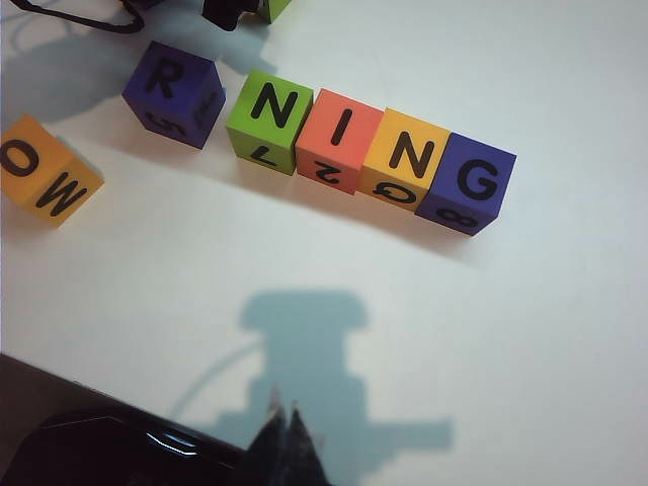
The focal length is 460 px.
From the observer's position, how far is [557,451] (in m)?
0.34

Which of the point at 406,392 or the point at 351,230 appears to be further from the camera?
the point at 351,230

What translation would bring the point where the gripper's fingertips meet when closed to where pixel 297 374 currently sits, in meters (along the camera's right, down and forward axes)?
(-0.015, 0.061, 0.245)

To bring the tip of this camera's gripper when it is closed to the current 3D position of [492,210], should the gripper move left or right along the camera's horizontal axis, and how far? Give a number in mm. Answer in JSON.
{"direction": "right", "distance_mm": 124}

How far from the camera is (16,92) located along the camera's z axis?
388 mm

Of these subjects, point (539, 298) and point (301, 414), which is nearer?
point (301, 414)

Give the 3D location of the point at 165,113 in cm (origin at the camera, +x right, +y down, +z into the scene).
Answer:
(-12.1, -9.4, 33.9)

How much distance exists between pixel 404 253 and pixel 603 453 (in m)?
0.20

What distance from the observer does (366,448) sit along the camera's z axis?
1.083ft

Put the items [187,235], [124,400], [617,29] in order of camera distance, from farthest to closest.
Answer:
1. [617,29]
2. [187,235]
3. [124,400]

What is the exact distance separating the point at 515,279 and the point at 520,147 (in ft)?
0.38

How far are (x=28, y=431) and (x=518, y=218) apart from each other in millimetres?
1154

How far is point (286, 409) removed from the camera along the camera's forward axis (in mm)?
334

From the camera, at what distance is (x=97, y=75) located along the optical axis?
39.5cm

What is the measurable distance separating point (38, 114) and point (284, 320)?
26.7 cm

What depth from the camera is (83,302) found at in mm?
347

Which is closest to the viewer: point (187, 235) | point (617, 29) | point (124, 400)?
point (124, 400)

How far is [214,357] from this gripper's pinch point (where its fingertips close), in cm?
26.1

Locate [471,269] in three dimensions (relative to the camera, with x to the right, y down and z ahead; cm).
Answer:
(11.3, 2.3, 36.7)

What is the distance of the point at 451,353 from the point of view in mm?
350

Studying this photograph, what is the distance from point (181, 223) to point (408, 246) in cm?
18.2

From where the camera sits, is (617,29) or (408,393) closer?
(408,393)

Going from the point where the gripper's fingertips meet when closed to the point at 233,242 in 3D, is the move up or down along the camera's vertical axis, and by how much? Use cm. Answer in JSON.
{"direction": "up", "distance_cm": 3.6}

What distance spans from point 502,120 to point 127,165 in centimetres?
31.9

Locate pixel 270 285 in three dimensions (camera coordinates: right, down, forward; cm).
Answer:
(-4.6, 3.4, 35.6)

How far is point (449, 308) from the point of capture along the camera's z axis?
35.8 cm

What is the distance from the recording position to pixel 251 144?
1.142 ft
